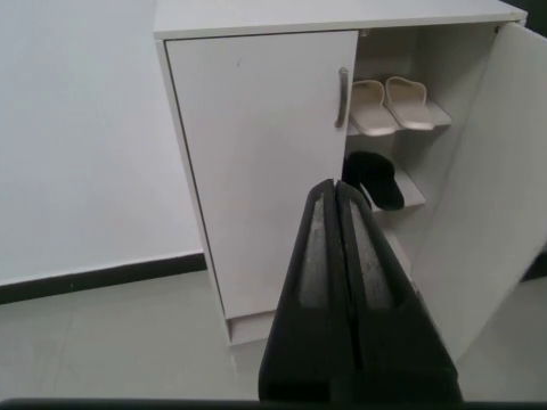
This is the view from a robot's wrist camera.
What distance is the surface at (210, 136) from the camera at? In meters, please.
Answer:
That's 0.535 metres.
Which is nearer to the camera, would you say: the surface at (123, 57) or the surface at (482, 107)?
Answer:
It's the surface at (482, 107).
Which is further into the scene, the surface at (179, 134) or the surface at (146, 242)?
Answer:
The surface at (146, 242) is farther.
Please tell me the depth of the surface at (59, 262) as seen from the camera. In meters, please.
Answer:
1.053 metres, roughly.
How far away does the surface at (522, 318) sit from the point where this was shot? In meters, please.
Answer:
About 1.028 metres from the camera.
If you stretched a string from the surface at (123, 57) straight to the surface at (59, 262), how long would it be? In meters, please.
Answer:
It's about 0.616 metres.
